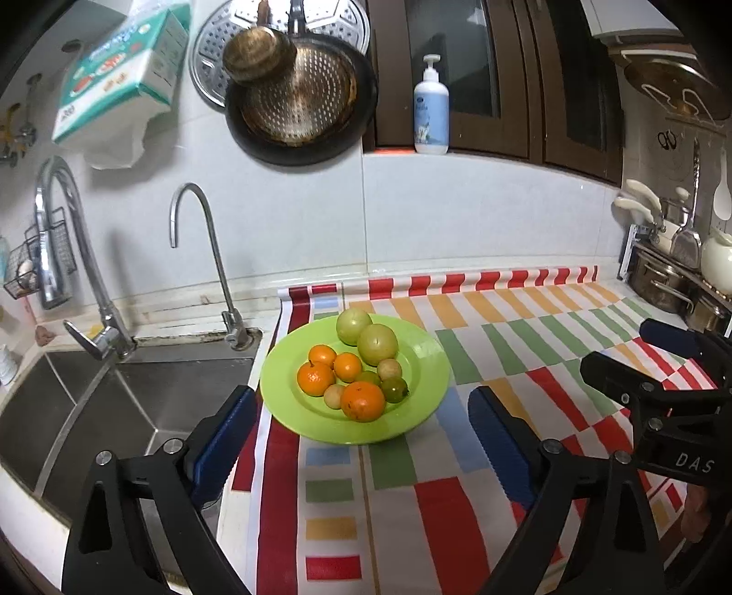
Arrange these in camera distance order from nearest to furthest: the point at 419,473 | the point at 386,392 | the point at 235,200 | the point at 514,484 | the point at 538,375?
the point at 514,484, the point at 419,473, the point at 386,392, the point at 538,375, the point at 235,200

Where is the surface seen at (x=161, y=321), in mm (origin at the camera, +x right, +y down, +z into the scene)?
(-410, 22, 466)

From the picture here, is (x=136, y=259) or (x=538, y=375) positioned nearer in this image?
(x=538, y=375)

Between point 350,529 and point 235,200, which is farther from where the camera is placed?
point 235,200

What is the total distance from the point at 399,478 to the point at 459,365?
0.564 feet

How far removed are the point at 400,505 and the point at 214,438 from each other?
18.4 centimetres

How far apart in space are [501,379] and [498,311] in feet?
0.554

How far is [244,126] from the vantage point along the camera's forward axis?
1.021 feet

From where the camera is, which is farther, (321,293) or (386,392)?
(321,293)

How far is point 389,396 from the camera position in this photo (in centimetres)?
27.9

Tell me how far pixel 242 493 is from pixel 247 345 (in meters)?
0.257

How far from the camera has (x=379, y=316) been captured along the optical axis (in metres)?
0.409

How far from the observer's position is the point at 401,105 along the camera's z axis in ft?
1.326

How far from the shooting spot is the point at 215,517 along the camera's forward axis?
7.13 inches

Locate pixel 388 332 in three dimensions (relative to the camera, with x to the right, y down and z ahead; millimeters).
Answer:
(30, 25, 330)

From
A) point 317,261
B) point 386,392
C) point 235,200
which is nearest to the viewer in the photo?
point 386,392

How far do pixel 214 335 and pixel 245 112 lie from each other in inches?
14.27

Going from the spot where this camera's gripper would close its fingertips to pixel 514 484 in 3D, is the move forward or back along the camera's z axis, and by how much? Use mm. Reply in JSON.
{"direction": "back", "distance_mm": 67}

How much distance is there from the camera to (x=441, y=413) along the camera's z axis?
27.3 cm

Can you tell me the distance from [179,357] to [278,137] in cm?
38.1

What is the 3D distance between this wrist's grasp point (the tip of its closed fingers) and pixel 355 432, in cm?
13.7

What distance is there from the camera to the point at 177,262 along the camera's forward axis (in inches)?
17.13

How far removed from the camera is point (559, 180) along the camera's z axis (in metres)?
0.426

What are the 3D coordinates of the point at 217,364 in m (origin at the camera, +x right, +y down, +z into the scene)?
(-0.223, 0.082, 0.387)

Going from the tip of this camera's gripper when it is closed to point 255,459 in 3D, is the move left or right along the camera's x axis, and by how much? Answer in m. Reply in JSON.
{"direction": "left", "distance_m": 0.104}

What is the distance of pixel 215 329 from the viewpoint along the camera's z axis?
0.441 metres

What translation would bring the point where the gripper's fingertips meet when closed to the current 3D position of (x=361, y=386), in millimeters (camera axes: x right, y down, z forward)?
(-1, 36, 127)
